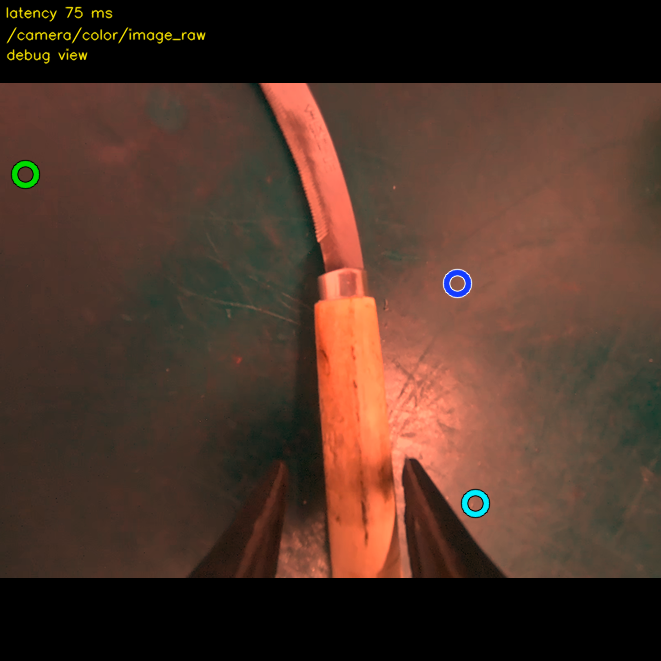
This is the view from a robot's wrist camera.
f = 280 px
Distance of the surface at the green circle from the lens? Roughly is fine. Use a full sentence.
The surface at the green circle has a depth from the camera of 9 cm.

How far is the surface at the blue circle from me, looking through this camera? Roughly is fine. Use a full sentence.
The picture puts the surface at the blue circle at a depth of 11 cm.

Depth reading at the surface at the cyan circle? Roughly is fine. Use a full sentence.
The surface at the cyan circle is at a depth of 11 cm.

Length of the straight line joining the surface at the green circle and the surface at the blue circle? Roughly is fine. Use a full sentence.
The distance of the surface at the green circle from the surface at the blue circle is about 14 cm.

